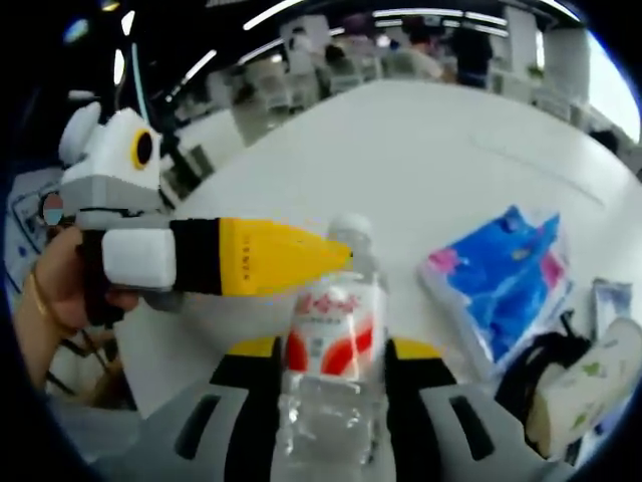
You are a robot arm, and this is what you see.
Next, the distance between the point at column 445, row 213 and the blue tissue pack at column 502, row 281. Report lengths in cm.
about 10.0 centimetres
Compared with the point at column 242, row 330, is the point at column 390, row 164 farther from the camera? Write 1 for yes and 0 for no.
1
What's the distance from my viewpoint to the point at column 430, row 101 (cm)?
about 41.7 centimetres
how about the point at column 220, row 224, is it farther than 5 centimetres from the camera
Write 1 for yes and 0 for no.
1
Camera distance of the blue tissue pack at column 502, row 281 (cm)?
about 10.3 centimetres
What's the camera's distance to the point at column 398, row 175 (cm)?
about 23.9 centimetres
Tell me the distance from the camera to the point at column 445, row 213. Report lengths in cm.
about 18.6 centimetres
